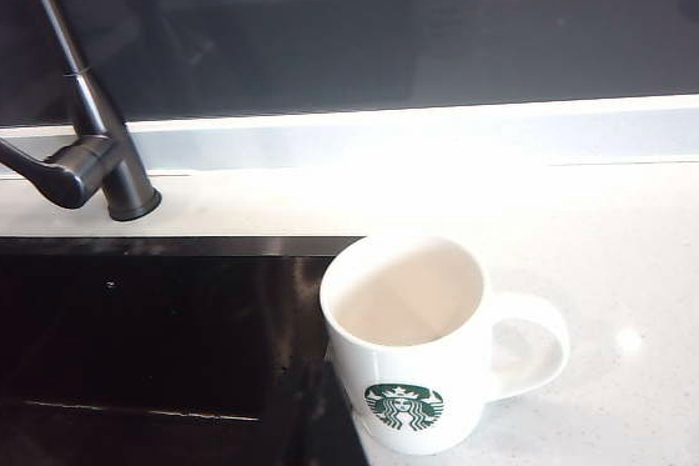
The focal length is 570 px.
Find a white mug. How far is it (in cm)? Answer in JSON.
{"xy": [410, 306], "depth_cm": 33.5}
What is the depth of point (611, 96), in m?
0.49
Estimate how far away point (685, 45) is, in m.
0.46
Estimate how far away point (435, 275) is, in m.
0.32
